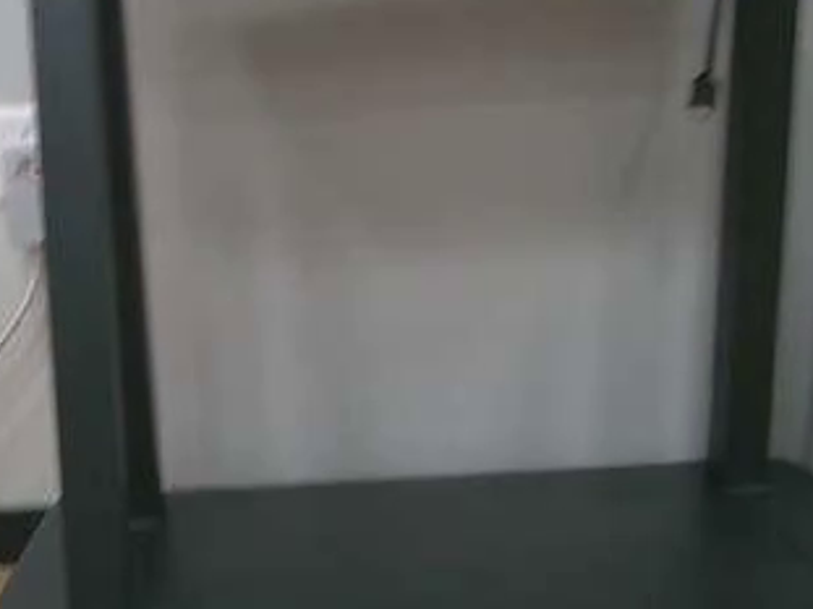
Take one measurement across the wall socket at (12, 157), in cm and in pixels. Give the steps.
Physical size ≈ 12.5 cm
Opposite edges: (7, 106), (21, 247)
Apparent size = √((21 - 7)² + (247 - 106)²) = 142 px
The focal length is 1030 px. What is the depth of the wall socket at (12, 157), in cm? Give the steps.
Depth = focal length · physical size / apparent size = 1030 · 12.5 / 142 = 90.7 cm
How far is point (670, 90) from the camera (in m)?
0.91
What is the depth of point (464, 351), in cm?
96.8
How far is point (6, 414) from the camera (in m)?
0.98
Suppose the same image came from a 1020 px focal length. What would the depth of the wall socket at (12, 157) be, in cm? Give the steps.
Depth = focal length · physical size / apparent size = 1020 · 12.5 / 142 = 89.8 cm
